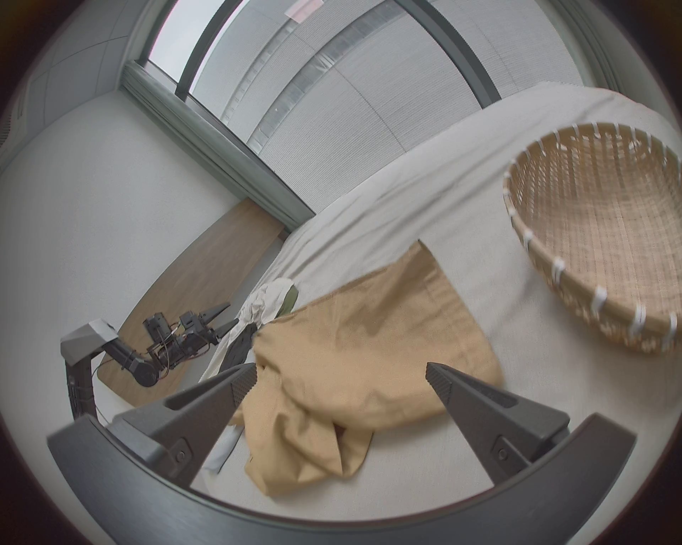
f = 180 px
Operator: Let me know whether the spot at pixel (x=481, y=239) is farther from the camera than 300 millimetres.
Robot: No.
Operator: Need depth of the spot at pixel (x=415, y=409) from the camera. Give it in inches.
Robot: 5.2 inches.
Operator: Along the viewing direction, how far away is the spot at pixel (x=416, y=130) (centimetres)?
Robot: 83.8 centimetres.
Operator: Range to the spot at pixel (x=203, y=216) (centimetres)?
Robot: 106.5 centimetres.
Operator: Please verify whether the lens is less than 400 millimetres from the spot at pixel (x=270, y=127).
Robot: No.
